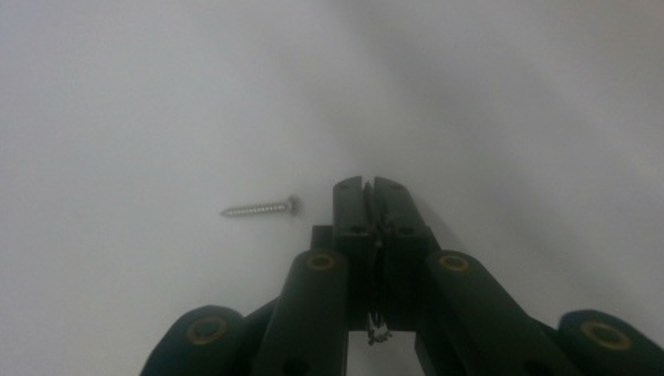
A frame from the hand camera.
In this picture, how far from the camera is the point at 524,157, in cm?
Answer:
11.7
Depth-wise, the point at 224,157 or the point at 240,359: which comes first?
Answer:
point at 240,359
The point at 440,50 is how far from the camera, in cm?
Answer:
12.4
distance from the point at 224,157 to the point at 581,92, in cm?
Answer:
12.6
